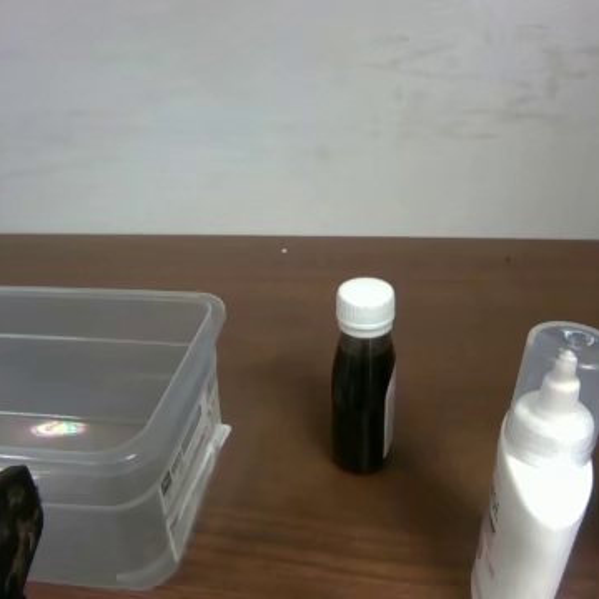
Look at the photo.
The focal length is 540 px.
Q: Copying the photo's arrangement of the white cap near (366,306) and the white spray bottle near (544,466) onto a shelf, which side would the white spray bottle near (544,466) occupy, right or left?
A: right
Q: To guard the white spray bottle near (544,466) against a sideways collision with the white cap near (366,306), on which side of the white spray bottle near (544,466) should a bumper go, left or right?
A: left
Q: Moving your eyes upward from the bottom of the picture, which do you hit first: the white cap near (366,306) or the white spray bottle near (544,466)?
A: the white spray bottle
